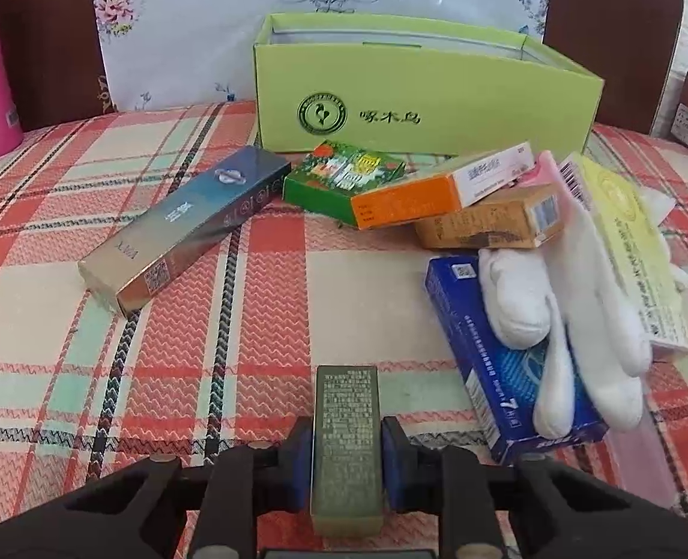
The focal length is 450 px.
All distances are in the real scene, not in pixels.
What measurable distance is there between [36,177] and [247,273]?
9.76 inches

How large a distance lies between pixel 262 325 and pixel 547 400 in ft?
0.437

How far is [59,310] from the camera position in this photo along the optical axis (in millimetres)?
209

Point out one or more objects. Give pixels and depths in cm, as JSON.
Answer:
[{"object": "small dark green box", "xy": [347, 441], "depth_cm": 13.2}, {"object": "blue box", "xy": [491, 357], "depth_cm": 17.8}, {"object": "orange-and-white box", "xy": [443, 189], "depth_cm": 20.2}, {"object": "open light green box", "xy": [413, 99], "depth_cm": 31.0}, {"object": "long teal box", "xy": [185, 231], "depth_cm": 23.0}, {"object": "plaid tablecloth", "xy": [53, 333], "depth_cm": 19.7}]

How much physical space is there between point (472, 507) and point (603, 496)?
29mm

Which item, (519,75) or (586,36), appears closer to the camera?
(519,75)

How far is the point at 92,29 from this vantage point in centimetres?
36.6

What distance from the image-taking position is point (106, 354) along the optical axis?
19.2 cm

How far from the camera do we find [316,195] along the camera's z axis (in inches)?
10.73

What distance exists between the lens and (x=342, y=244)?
0.849 ft

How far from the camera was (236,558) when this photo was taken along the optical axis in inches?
2.25

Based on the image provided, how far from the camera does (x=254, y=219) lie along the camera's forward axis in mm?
272

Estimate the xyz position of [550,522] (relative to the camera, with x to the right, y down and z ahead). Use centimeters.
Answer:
(3.7, 4.2, 6.4)

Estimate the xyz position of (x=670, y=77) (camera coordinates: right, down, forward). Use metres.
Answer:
(0.460, -0.301, 0.462)

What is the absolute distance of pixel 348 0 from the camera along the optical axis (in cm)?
38.9

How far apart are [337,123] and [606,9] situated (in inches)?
15.15

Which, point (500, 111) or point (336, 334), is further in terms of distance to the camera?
point (500, 111)
